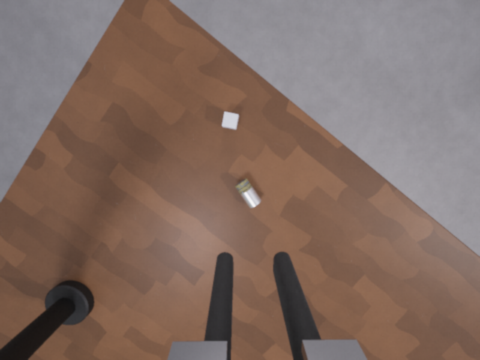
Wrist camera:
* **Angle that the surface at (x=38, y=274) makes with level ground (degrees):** 0°
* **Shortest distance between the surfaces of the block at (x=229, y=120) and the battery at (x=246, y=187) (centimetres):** 9 centimeters
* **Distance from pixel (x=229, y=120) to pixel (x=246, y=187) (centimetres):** 12 centimeters
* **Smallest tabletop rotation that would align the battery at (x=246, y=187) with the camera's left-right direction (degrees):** 56°
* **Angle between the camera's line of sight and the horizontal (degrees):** 81°
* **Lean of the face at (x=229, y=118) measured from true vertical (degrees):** 90°
